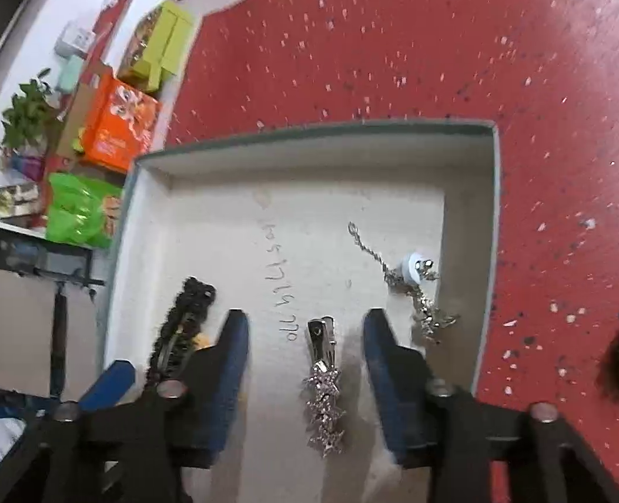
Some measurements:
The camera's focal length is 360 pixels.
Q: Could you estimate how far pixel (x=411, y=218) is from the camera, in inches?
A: About 5.7 inches.
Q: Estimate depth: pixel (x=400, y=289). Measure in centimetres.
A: About 14.3 centimetres.
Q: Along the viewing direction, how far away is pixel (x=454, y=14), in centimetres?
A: About 15.0 centimetres.
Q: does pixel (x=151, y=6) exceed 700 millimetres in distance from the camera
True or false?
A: True.
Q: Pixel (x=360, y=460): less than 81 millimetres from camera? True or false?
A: False.
